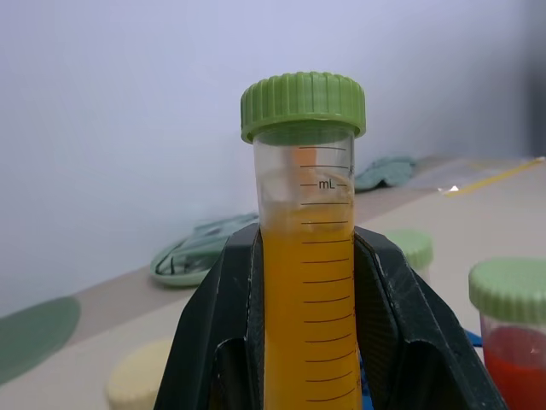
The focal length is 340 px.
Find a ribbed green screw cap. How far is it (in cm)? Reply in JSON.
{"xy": [300, 96], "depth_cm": 7.6}
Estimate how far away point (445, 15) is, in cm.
81.9
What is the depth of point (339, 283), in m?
0.083
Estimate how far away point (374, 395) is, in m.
0.072
